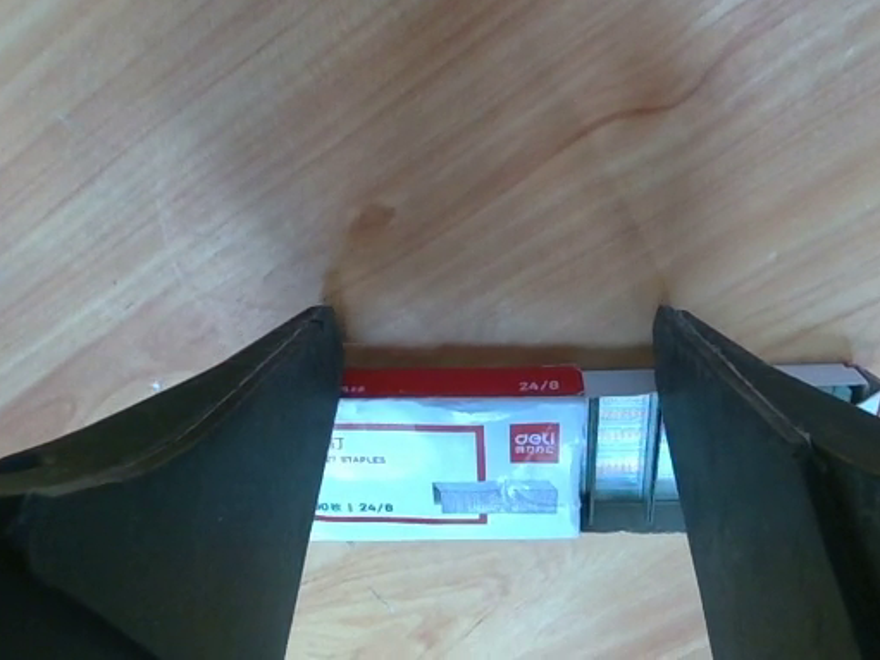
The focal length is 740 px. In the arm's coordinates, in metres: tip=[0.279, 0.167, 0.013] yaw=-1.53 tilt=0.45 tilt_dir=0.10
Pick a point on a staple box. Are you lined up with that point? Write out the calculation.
Staple box: pixel (453, 454)
Where the gripper would land: (475, 326)
Offset right in the picture ≈ -0.004 m
Offset up in the picture ≈ -0.024 m
Picture right, in the arm's axes = (cos(yaw), sin(yaw)) = (cos(-1.53), sin(-1.53)) = (0.041, -0.999)
Picture up, in the arm's axes = (-sin(yaw), cos(yaw)) = (0.999, 0.041)
Move = offset right × picture right + offset up × picture up = -0.004 × (0.041, -0.999) + (-0.024) × (0.999, 0.041) = (-0.024, 0.003) m
New position = tip + move = (0.279, 0.167) + (-0.024, 0.003) = (0.255, 0.170) m
Distance to move = √((-0.024)² + 0.003²) = 0.024 m
Lined up (within 0.02 m)? 0.024 ≥ 0.02, so no
